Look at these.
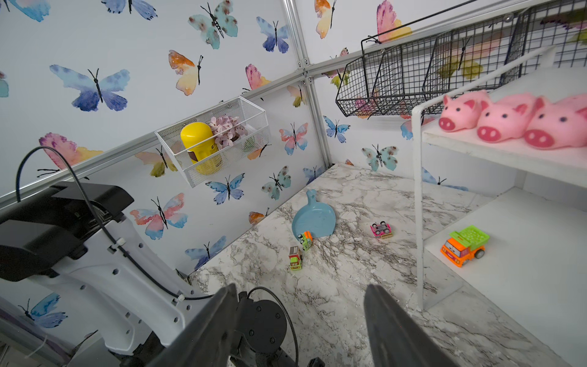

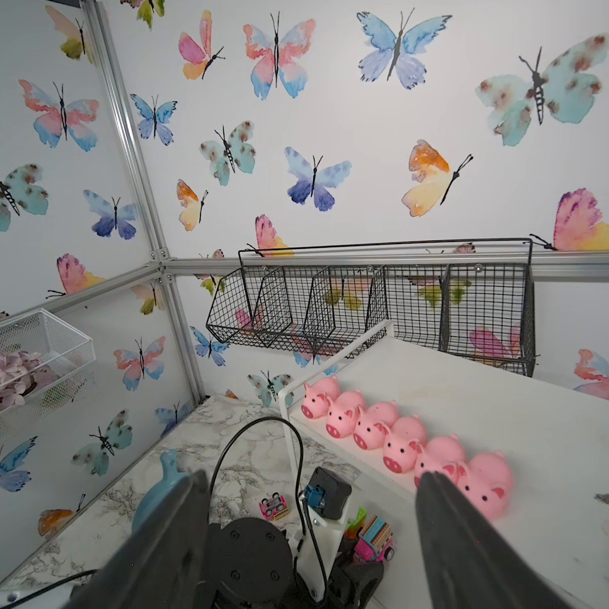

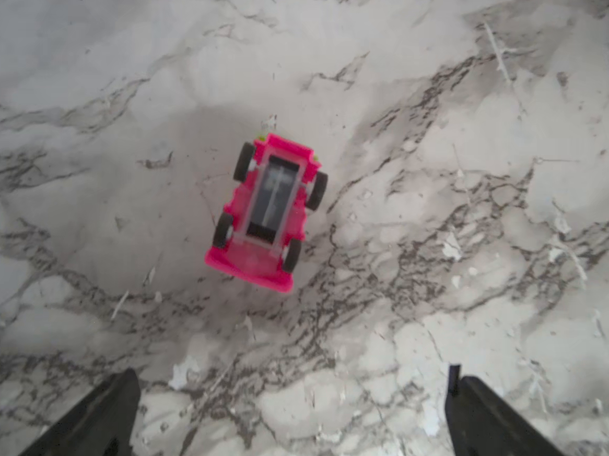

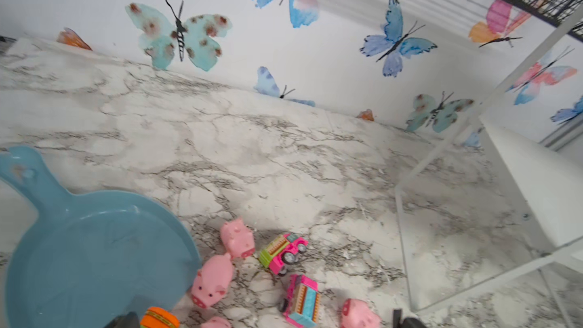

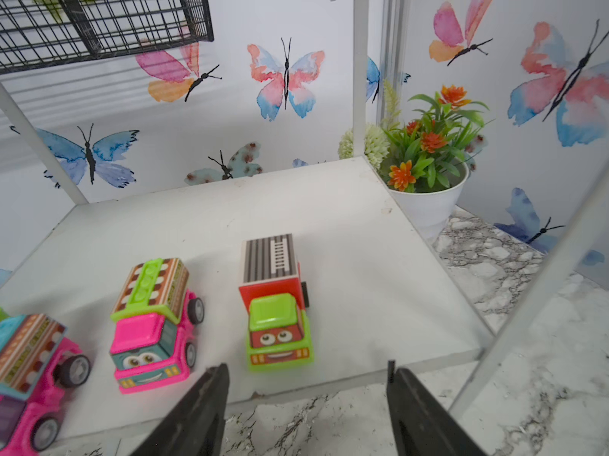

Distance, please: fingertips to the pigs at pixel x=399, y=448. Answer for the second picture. roughly 8.0 in
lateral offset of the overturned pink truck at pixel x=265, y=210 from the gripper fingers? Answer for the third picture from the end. About 0.3 in left.
